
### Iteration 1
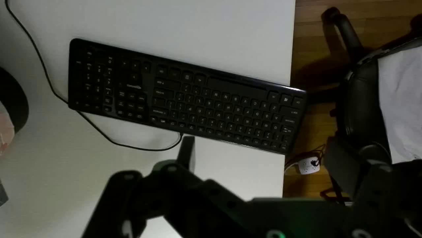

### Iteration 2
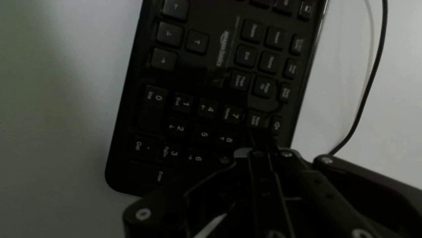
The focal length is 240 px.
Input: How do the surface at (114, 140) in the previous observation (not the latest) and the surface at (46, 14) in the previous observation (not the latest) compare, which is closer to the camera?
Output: surface at (46, 14) in the previous observation (not the latest)
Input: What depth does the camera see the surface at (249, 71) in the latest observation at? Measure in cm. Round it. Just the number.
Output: 18
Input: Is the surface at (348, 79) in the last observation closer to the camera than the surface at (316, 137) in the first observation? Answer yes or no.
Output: yes
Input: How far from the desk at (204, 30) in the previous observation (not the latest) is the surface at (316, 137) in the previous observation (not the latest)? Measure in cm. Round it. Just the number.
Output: 122
